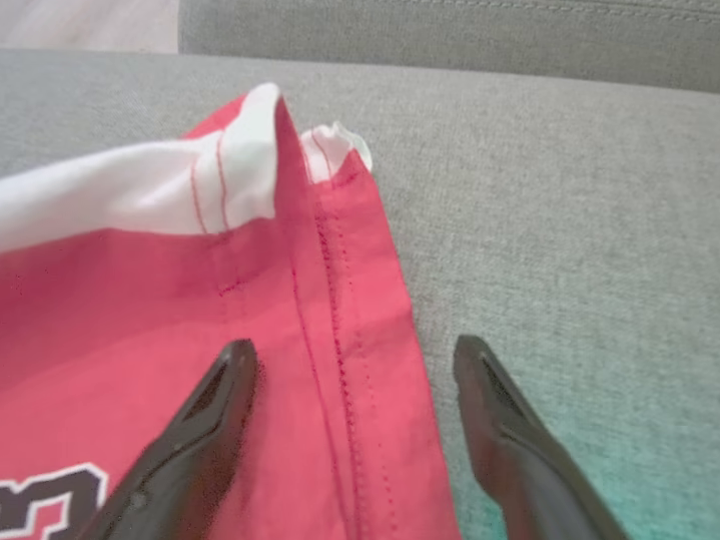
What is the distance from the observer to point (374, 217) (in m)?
0.13

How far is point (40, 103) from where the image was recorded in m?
0.19

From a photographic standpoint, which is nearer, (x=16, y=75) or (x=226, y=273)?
(x=226, y=273)

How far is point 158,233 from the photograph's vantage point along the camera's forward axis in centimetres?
10.6

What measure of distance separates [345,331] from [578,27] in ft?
0.87

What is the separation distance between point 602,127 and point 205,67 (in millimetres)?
155

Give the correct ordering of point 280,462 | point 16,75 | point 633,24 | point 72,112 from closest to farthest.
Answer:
point 280,462 < point 72,112 < point 16,75 < point 633,24

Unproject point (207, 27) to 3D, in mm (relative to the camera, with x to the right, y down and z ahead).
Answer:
(-104, -165, 347)

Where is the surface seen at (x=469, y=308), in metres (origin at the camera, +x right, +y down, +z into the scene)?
(0.026, 0.009, 0.118)

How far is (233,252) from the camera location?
0.364 ft

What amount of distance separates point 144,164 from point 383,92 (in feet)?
0.36

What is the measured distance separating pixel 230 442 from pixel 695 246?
12.3cm

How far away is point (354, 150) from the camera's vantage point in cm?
13.8

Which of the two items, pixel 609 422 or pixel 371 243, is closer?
pixel 609 422

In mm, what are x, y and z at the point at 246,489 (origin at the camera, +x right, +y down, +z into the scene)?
(-20, 39, 85)

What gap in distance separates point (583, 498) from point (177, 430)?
0.06 m

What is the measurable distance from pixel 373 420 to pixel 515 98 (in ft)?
0.45

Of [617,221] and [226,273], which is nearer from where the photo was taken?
[226,273]

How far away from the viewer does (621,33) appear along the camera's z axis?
284 mm

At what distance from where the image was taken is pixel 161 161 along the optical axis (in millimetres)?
104

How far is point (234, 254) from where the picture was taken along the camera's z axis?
0.365ft

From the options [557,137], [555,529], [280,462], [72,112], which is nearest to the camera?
[555,529]

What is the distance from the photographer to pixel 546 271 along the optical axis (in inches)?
4.92
